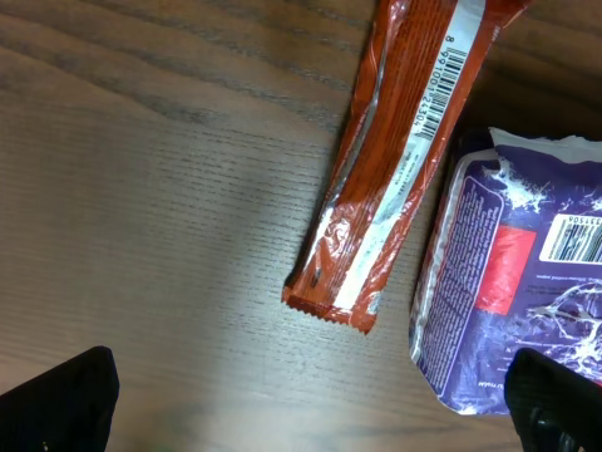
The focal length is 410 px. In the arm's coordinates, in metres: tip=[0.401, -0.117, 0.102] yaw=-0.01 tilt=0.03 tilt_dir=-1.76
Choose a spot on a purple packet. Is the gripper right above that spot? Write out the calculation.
Purple packet: pixel (565, 271)
Going straight down, the gripper lands at: (310, 184)
Offset right in the image ~ 0.093 m
Offset up in the image ~ -0.008 m
Image right, in the arm's axes = (cos(yaw), sin(yaw)) = (cos(-0.01), sin(-0.01)) = (1.000, -0.010)
Image up, in the arm's axes = (-sin(yaw), cos(yaw)) = (0.010, 1.000)
Move = offset right * image right + offset up * image up = 0.093 * (1.000, -0.010) + (-0.008) * (0.010, 1.000) = (0.093, -0.009) m
Target = tip + move = (0.401, -0.117) + (0.093, -0.009) = (0.494, -0.126) m
Distance to move = sqrt(0.093**2 + (-0.009)**2) = 0.093 m
Lined up (within 0.02 m)? 0.093 >= 0.02, so no
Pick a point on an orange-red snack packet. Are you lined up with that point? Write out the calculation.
Orange-red snack packet: pixel (434, 35)
Going straight down, the gripper lands at: (310, 184)
Offset right in the image ~ 0.040 m
Offset up in the image ~ 0.068 m
Image right, in the arm's axes = (cos(yaw), sin(yaw)) = (cos(-0.01), sin(-0.01)) = (1.000, -0.010)
Image up, in the arm's axes = (-sin(yaw), cos(yaw)) = (0.010, 1.000)
Move = offset right * image right + offset up * image up = 0.040 * (1.000, -0.010) + 0.068 * (0.010, 1.000) = (0.041, 0.068) m
Target = tip + move = (0.401, -0.117) + (0.041, 0.068) = (0.442, -0.049) m
Distance to move = sqrt(0.041**2 + 0.068**2) = 0.079 m
Lined up (within 0.02 m)? 0.079 >= 0.02, so no
